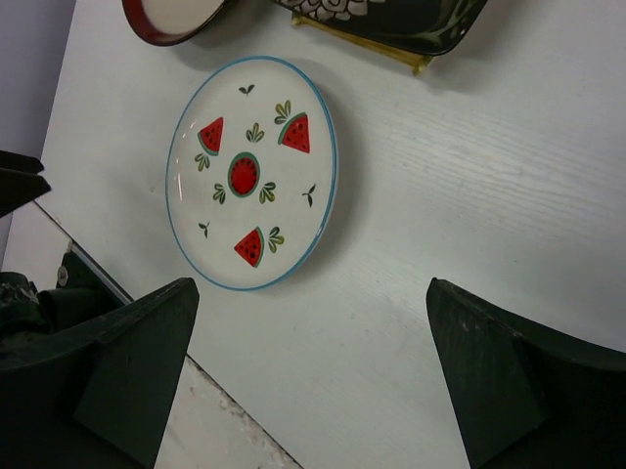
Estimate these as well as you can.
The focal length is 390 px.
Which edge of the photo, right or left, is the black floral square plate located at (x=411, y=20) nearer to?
Right.
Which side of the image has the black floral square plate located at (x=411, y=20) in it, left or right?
Right.
